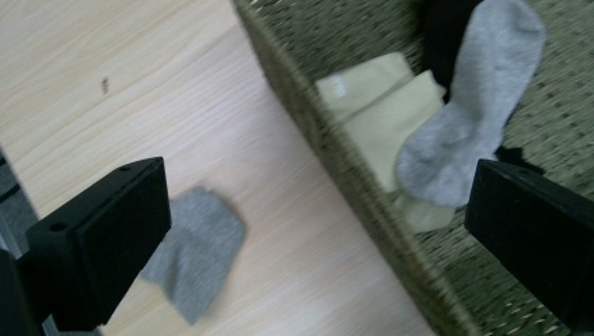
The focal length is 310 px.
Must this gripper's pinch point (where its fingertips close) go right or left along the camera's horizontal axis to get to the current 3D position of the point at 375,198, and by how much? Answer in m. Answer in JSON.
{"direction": "right", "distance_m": 0.027}

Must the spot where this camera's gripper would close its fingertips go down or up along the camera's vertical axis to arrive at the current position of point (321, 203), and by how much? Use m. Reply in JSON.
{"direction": "down", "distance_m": 0.028}

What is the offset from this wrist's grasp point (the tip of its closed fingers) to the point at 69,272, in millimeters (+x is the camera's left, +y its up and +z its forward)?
(52, -18, -55)

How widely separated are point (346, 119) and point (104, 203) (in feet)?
0.609

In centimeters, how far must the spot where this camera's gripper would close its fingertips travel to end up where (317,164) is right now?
14.7

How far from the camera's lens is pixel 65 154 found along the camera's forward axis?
27.1cm

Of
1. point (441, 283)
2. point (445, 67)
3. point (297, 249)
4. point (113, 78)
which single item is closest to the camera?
point (441, 283)

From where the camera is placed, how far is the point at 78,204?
2.53 inches

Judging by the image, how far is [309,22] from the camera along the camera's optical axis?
226 mm

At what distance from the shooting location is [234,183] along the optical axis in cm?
26.0

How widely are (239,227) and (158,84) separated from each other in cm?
14.8

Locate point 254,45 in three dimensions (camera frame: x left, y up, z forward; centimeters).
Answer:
(2.8, 7.9, 19.5)

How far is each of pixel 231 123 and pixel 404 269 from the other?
0.178 meters

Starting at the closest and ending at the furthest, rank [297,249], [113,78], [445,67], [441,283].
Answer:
[441,283] → [445,67] → [297,249] → [113,78]

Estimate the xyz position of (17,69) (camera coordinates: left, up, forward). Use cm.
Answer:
(26.1, 9.2, 28.2)

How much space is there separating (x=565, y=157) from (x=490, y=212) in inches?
8.97

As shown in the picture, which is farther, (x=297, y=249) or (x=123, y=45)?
(x=123, y=45)

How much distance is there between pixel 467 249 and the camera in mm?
240

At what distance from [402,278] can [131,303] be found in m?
0.223

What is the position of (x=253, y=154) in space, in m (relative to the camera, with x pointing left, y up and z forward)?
(0.038, 0.012, 0.262)

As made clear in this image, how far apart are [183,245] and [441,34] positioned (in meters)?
0.254

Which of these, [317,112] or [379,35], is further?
[379,35]

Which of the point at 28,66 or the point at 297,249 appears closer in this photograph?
the point at 297,249

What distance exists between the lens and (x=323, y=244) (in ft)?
0.826

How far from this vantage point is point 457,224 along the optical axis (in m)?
0.243

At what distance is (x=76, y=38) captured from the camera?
28.2 centimetres

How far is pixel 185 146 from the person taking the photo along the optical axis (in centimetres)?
26.6
